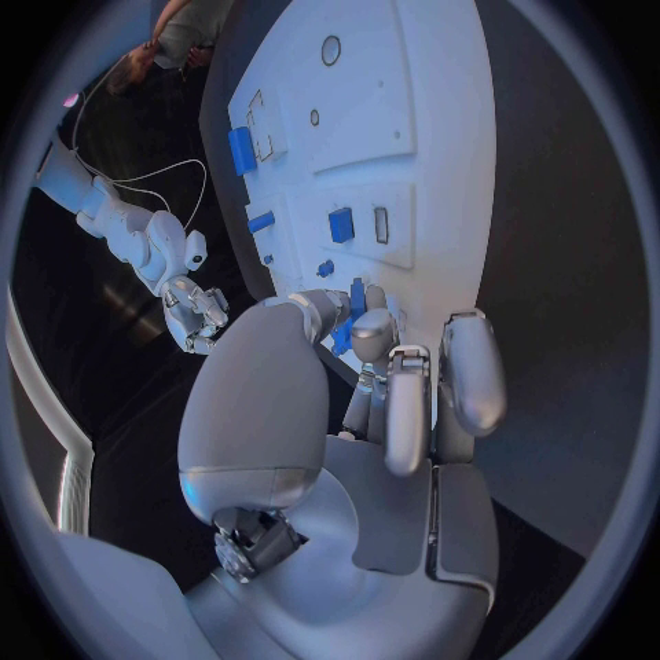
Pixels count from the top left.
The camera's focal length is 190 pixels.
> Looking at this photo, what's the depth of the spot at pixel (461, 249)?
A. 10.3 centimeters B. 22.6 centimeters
A. 10.3 centimeters
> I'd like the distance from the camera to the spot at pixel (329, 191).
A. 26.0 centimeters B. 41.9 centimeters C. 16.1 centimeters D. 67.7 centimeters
C. 16.1 centimeters
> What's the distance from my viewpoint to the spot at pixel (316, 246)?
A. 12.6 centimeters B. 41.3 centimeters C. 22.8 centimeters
C. 22.8 centimeters
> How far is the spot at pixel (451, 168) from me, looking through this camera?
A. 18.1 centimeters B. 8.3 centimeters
B. 8.3 centimeters
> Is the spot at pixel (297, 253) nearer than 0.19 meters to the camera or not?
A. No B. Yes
A. No
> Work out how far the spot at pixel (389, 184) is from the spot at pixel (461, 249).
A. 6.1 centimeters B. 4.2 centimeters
A. 6.1 centimeters
